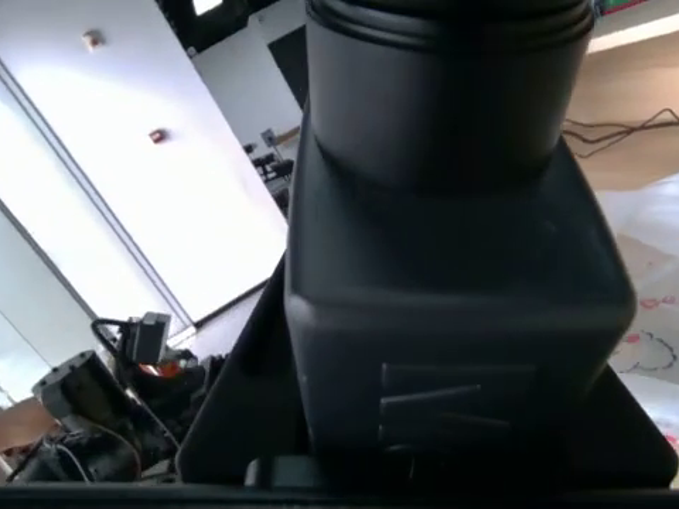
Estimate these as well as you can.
Prompt: Estimate depth: the spot at x=157, y=174. A rough figure will do.
Response: 4.0 meters.

Prompt: Identify whichever of the spot at x=183, y=120 and the spot at x=633, y=103 lies farther from the camera.
Response: The spot at x=183, y=120.

Prompt: What depth would a depth sensor at the camera report for the spot at x=98, y=105? A rough figure will do.
Response: 3.7 meters.

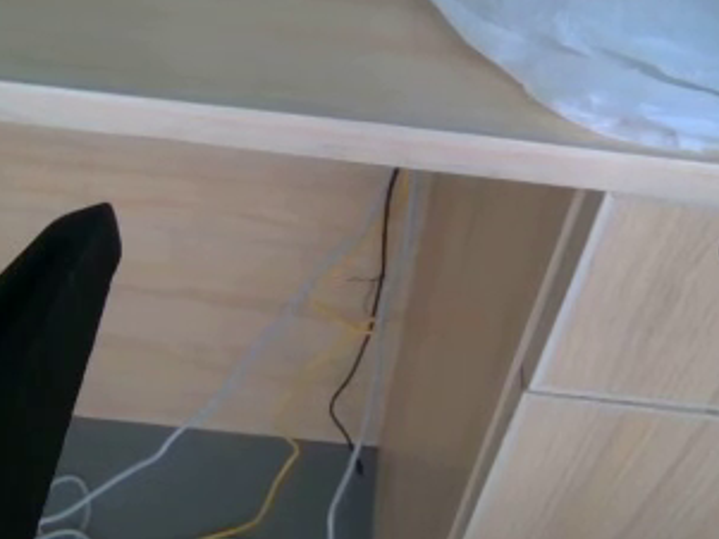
Prompt: Estimate depth: the spot at x=161, y=249. A rough figure will do.
Response: 1.0 meters.

Prompt: Identify whichever of the spot at x=137, y=277 and the spot at x=173, y=399 lies farther from the camera.
Response: The spot at x=173, y=399.

Prompt: What depth would a depth sensor at the camera report for the spot at x=75, y=75? A rough figure will do.
Response: 0.3 meters.

